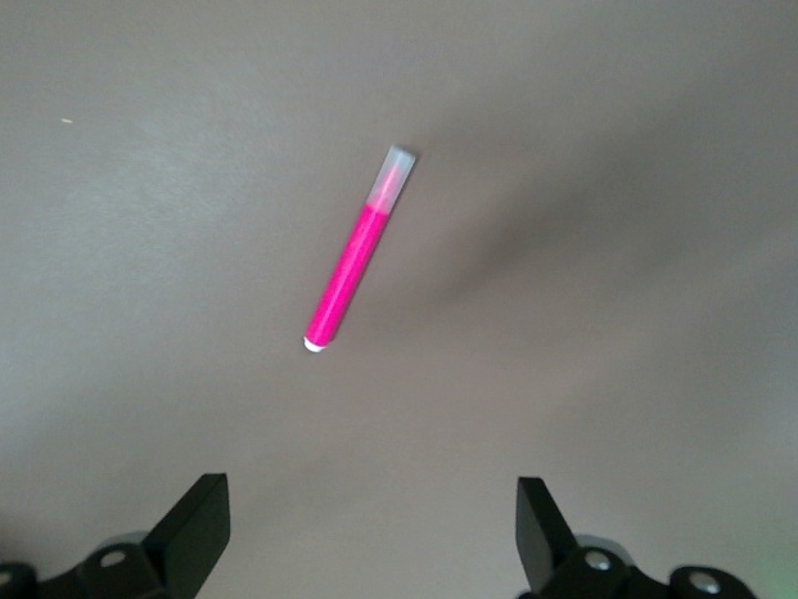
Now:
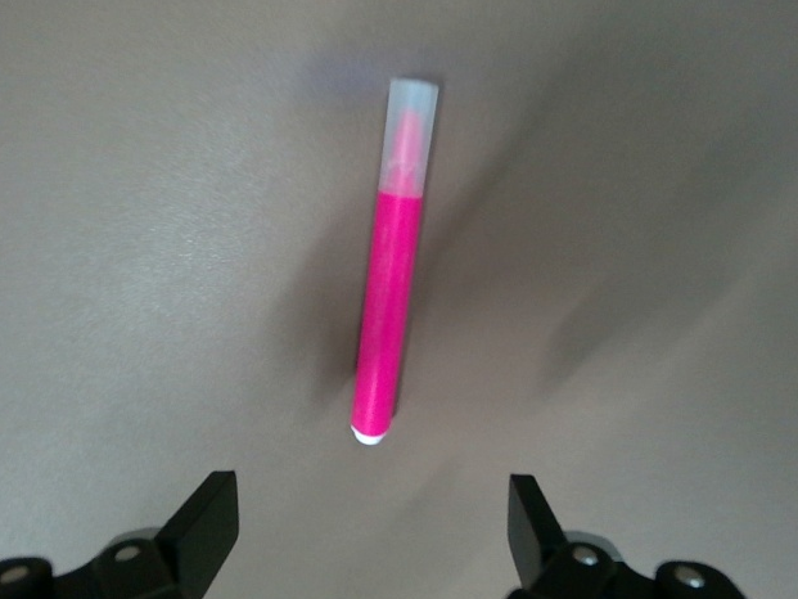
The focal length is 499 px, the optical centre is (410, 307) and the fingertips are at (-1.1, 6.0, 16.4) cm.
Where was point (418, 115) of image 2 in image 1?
[399, 169]
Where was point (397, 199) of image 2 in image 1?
[374, 211]
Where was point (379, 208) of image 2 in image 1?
[363, 212]
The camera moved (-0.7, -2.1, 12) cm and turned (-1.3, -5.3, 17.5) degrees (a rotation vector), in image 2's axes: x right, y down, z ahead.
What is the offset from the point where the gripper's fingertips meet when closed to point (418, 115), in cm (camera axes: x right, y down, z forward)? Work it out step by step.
In image 1: (399, 169)
Lens distortion: small
Without the rotation = (399, 169) rotated by (1.3, 5.3, -17.5) degrees = (402, 160)
Shift in y = 160 - 115 = 45 px
Pixels from centre = 160 - 307 = -147 px
Depth = (focal length · move down - pixels from centre · move ahead) / shift = (499 · (-2.1) - (-147) · 12) / 45 = (-1047.9 - (-1764)) / 45 = 716.1 / 45 = 15.9 cm
Right of the camera = (x - centre x) · depth / focal length = (418 - 410) · 15.9 / 499 = 0.3 cm
Down from the camera = (y - centre y) · depth / focal length = (115 - 307) · 15.9 / 499 = -6.1 cm
From the fingertips = (right, down, depth) - fingertips = (0.3, -6.1, 15.9) - (-1.1, 6.0, 16.4) = (1.4, -12.1, -0.5) cm
Between the fingers? no
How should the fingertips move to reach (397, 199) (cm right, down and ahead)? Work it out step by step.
In image 1: (374, 211)
Lens distortion: small
Without the rotation = (374, 211) rotated by (1.3, 5.3, -17.5) degrees = (391, 208)
Shift in y = 208 - 199 = 9 px, too small to triangulate
Depth by eye ≈ 16.5 cm
Right of the camera = (x - centre x) · depth / focal length = (397 - 410) · 16.5 / 499 = -0.4 cm
Down from the camera = (y - centre y) · depth / focal length = (199 - 307) · 16.5 / 499 = -3.6 cm
From the fingertips = (right, down, depth) - fingertips = (-0.4, -3.6, 16.5) - (-1.1, 6.0, 16.4) = (0.7, -9.6, 0.1) cm
Between the fingers? no
